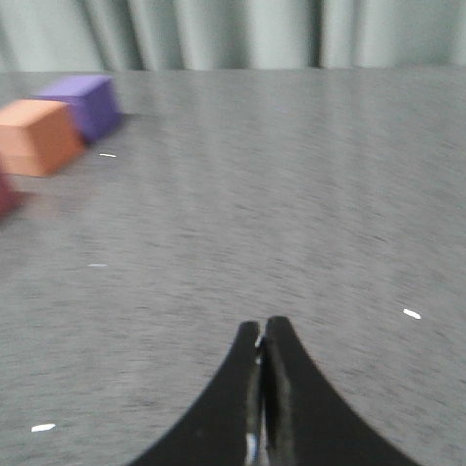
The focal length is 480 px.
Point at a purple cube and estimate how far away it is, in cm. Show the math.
Position in the image: (87, 93)
Edges: (72, 114), (105, 75)
Size in pixels = √((105 − 72)² + (114 − 75)²) = 51 px
Real size ≈ 6.0 cm
Depth = focal length × real size ÷ size in pixels = 480 × 6.0 ÷ 51 = 56.5 cm
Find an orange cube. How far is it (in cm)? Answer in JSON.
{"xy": [33, 134], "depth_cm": 48.7}
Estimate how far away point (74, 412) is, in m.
0.266
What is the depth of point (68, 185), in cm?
48.3
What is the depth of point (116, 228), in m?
0.409
